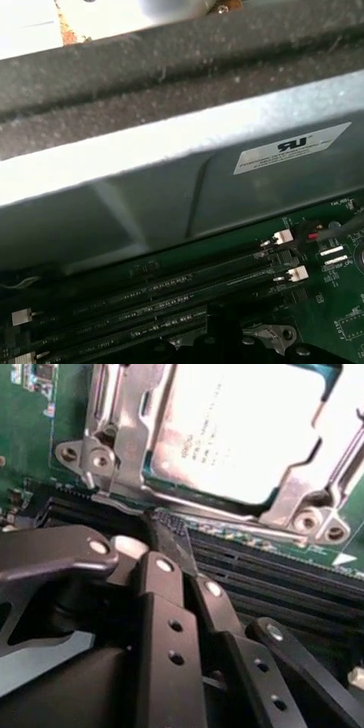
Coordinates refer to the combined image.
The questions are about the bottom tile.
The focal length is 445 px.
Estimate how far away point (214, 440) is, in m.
0.128
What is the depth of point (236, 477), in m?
0.135
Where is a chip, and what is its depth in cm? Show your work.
Pixel: (246, 418)
Endpoints: (166, 403), (315, 446)
Size in pixels = √((315 - 166)² + (446 - 403)²) = 155 px
Physical size ≈ 4.4 cm
Distance from the camera = focal length · physical size / size in pixels = 445 · 4.4 / 155 = 12.6 cm
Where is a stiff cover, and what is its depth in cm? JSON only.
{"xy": [114, 394], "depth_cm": 12.8}
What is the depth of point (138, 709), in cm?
6.8
